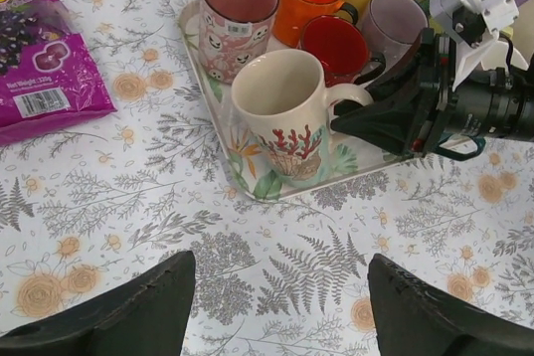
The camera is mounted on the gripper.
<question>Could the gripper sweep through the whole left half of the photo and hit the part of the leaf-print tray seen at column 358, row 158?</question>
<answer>No.</answer>
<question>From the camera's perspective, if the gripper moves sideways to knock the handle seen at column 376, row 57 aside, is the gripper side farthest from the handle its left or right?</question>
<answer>Left.</answer>
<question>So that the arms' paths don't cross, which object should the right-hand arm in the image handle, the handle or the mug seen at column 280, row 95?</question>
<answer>The handle.</answer>
